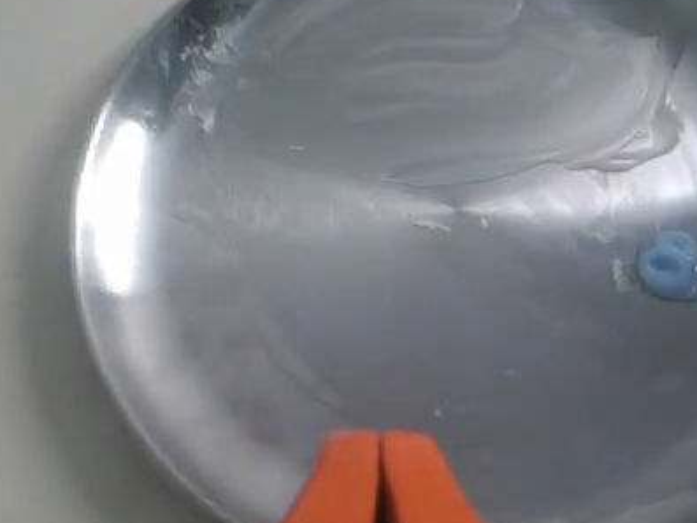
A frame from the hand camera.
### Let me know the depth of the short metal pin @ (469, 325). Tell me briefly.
I can't answer that: there isn't a short metal pin in the photo.

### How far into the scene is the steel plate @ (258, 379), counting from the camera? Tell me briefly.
The distance from the camera to the steel plate @ (258, 379) is 27.7 cm.

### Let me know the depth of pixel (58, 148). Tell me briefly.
Pixel (58, 148) lies at roughly 31.6 cm from the camera.

